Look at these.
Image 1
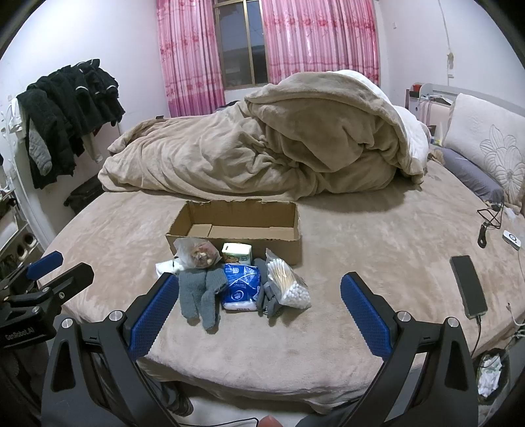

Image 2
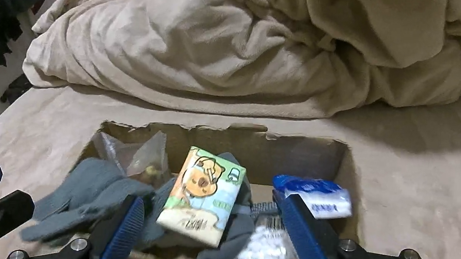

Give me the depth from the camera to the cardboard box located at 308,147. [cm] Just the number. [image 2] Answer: 19.7
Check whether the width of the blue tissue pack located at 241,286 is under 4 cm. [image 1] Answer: no
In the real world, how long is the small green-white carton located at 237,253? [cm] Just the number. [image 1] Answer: 5.2
